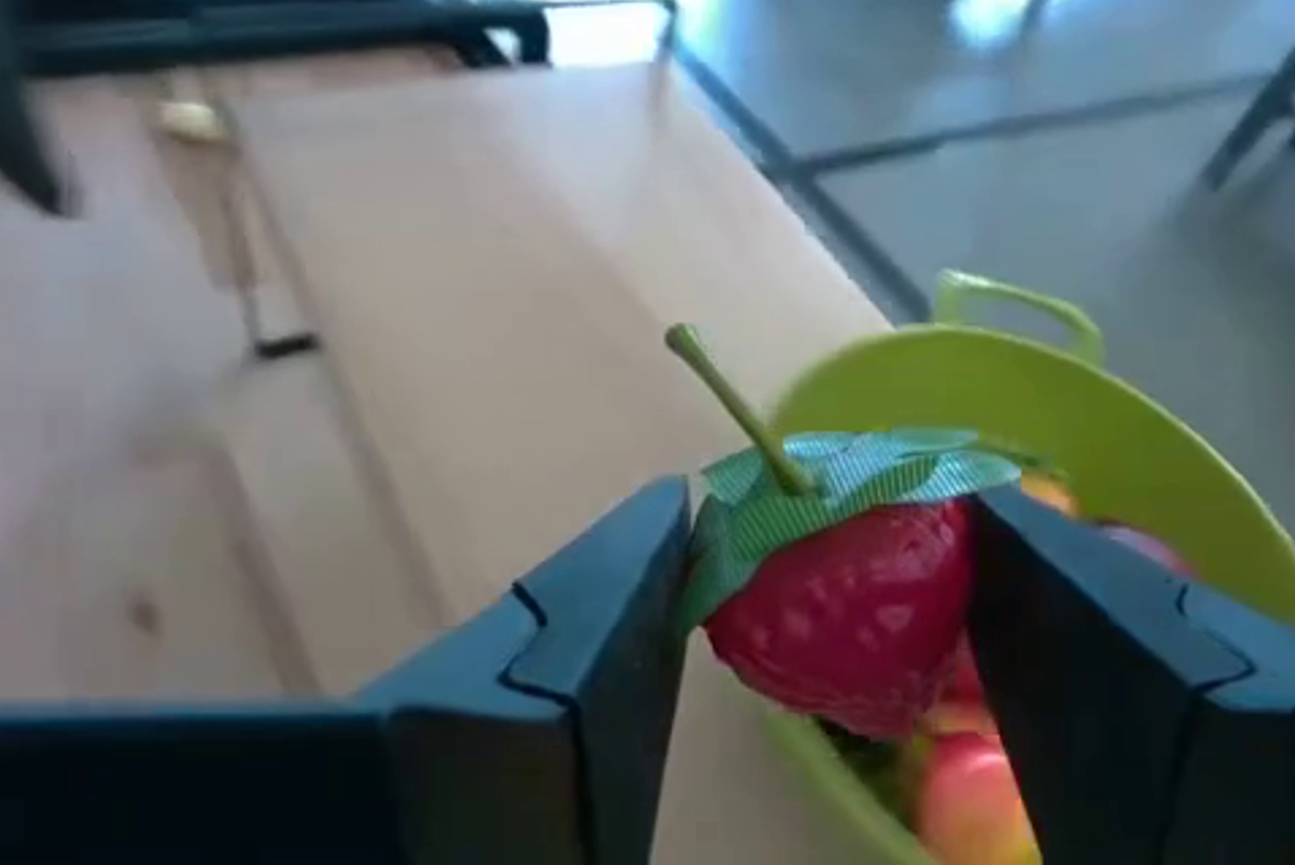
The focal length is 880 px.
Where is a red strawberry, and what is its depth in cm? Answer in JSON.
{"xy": [835, 630], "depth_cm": 9.0}
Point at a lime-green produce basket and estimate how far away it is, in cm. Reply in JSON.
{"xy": [938, 375], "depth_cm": 25.2}
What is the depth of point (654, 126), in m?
0.397
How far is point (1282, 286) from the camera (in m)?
2.546
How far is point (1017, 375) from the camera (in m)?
0.254
